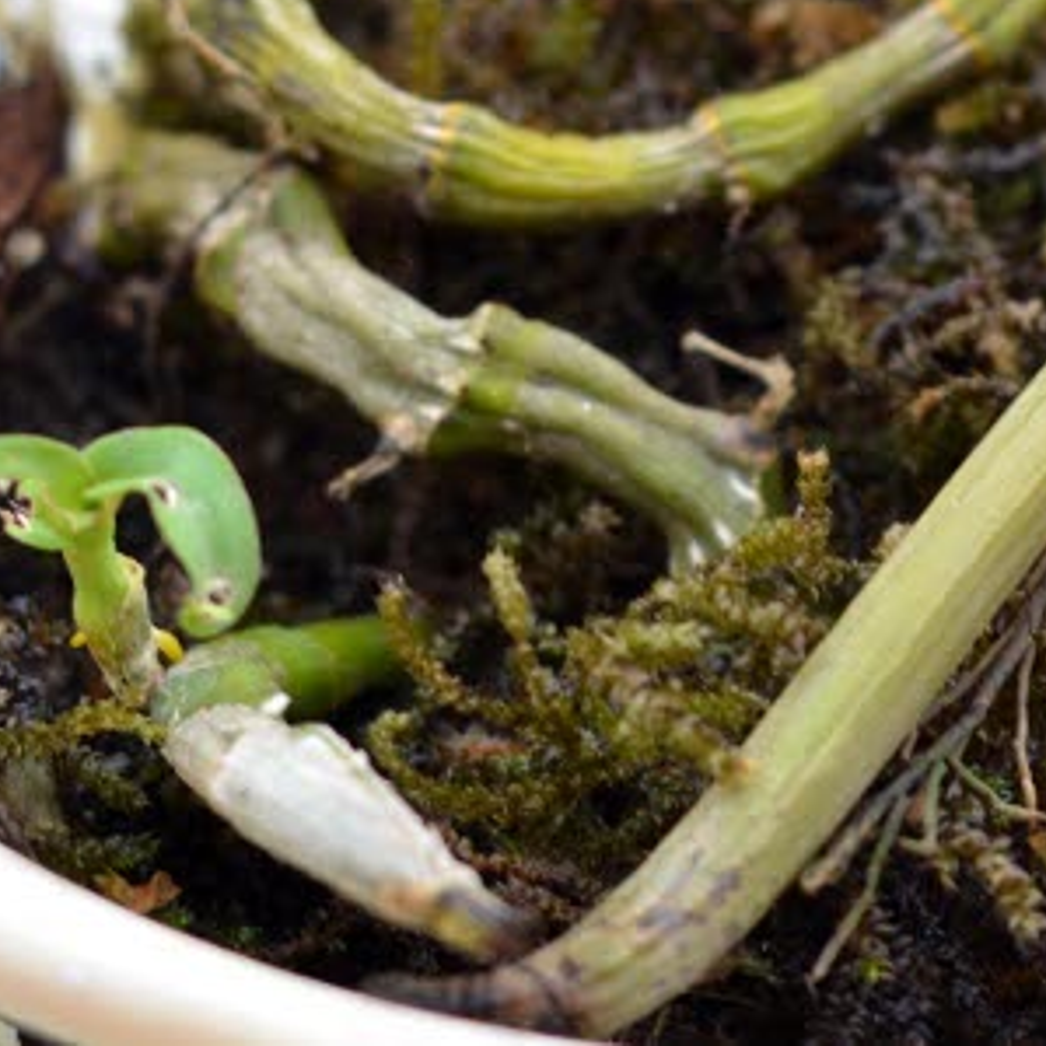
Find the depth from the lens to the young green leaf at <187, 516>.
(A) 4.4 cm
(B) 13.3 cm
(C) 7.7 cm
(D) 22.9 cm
(D)
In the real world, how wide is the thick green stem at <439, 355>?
1.3 cm
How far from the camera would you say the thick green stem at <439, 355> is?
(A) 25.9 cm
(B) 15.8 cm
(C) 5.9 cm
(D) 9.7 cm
(A)
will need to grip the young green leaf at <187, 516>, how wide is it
0.6 cm
